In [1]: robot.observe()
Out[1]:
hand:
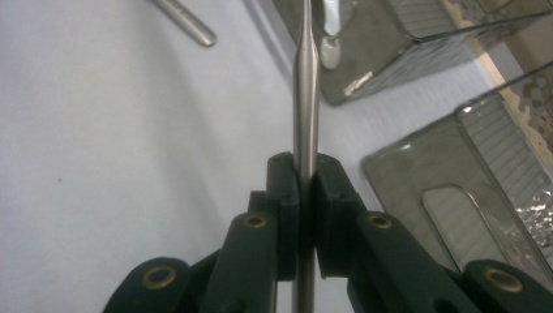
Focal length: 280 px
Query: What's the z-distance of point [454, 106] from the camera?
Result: Approx. 285 millimetres.
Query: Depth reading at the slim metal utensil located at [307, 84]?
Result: Approx. 82 millimetres.
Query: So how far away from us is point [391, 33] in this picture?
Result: Approx. 150 millimetres.
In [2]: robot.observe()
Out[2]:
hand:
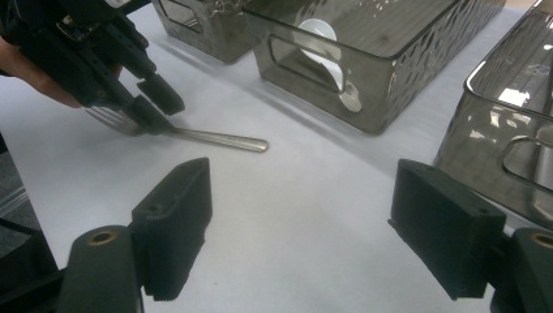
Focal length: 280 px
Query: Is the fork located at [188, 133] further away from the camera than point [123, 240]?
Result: Yes.
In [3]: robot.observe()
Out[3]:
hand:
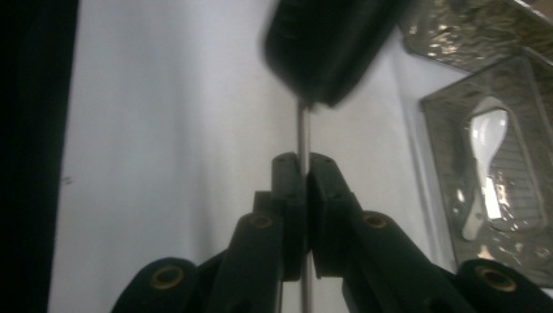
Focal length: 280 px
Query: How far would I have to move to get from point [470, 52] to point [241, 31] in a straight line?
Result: Approx. 227 millimetres.
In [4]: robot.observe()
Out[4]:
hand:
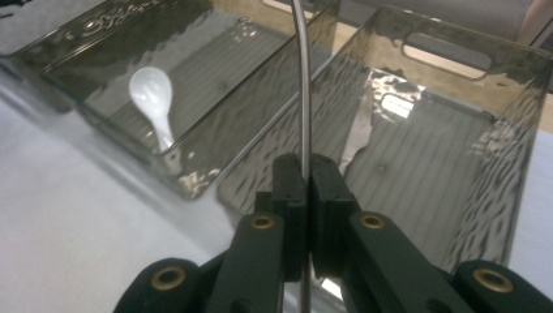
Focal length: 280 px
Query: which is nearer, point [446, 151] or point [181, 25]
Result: Point [446, 151].
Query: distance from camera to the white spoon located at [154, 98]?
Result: Approx. 298 millimetres.
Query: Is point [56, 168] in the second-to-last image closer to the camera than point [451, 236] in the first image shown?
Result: Yes.
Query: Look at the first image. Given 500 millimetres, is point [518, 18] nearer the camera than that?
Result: Yes.
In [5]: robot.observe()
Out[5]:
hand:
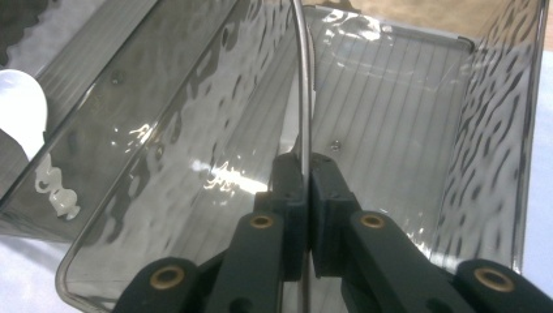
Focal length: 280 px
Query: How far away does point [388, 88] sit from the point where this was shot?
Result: Approx. 215 millimetres.
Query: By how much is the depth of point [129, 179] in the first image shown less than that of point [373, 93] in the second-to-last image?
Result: 179 millimetres.
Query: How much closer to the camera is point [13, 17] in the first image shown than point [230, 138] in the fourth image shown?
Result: 107 millimetres.
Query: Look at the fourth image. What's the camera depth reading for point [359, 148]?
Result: Approx. 276 millimetres.
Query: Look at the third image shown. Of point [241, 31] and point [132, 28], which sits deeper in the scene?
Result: Point [241, 31].
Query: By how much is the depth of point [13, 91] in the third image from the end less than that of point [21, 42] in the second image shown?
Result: 72 millimetres.
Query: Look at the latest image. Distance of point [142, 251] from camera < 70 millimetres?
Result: No.
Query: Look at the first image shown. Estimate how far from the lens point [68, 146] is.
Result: Approx. 132 millimetres.
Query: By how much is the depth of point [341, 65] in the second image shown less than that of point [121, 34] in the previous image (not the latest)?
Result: 67 millimetres.
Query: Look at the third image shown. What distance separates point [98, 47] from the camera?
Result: Approx. 124 millimetres.
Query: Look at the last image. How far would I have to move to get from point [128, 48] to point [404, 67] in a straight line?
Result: Approx. 194 millimetres.
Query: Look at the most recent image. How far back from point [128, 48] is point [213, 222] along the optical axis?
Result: Approx. 32 millimetres.
